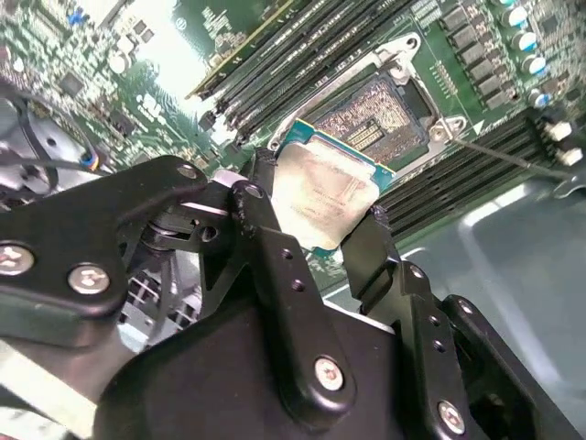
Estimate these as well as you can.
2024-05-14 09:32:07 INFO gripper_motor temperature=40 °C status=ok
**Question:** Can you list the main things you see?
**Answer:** I see a black gripper holding a processor, a circuit board with an open socket, memory slots, capacitors and a metal lever.

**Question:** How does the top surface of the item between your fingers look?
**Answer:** Smudged, dull metal

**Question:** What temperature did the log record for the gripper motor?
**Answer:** The log recorded a gripper motor temperature of 40 °C.

**Question:** How far are the cpu @ column 325, row 188 and pixel column 171, row 139 from each other, in metres? Roughly is fine. Number only.
**Answer:** 0.13

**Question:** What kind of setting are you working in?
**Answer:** Inside an opened computer or server

